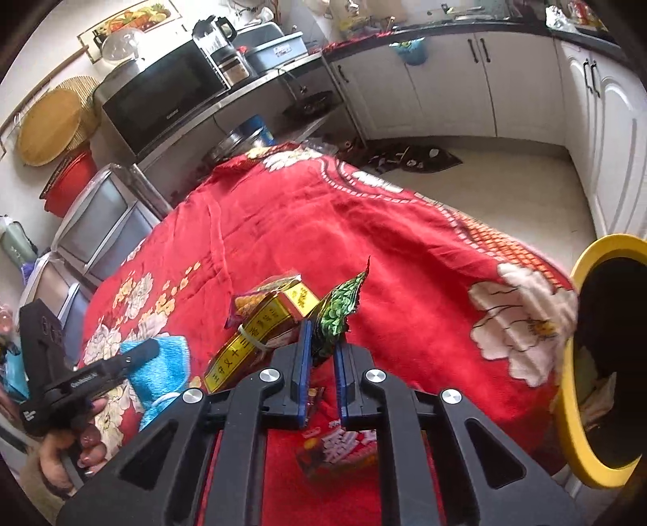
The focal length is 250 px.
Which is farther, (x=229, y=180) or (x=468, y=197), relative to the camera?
(x=468, y=197)

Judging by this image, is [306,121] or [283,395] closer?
[283,395]

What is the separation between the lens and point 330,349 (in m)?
0.105

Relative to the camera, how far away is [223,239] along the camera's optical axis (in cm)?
34.5

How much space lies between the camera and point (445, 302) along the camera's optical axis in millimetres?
157

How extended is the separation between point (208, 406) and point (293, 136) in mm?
1275

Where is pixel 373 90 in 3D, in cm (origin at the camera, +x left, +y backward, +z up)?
(-29.3, -113.4, 99.7)

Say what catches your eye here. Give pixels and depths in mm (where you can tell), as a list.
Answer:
- red wrapper [336, 445]: 101 mm
- mat [413, 158]: 1254 mm
- green foil wrapper [340, 308]: 108 mm
- microwave [162, 97]: 551 mm
- yellow-rimmed bin [599, 364]

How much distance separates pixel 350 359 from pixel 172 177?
1.269m

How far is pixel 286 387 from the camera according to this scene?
0.077 metres

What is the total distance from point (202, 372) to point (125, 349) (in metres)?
0.086

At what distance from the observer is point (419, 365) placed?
0.131 meters

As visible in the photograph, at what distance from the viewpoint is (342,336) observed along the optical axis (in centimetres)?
10.1

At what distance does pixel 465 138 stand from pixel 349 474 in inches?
58.96

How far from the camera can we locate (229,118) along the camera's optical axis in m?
1.143

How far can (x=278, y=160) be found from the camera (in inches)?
18.48

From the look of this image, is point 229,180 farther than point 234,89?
No

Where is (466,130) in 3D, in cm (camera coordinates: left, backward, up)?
(-78.5, -103.1, 73.8)
